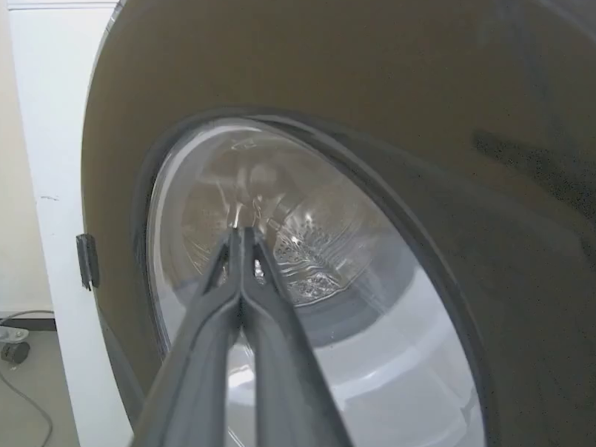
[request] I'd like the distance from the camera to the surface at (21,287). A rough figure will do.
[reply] 92 centimeters, roughly.
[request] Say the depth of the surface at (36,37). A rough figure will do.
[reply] Its depth is about 32 centimeters.
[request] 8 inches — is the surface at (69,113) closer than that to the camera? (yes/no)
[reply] No.
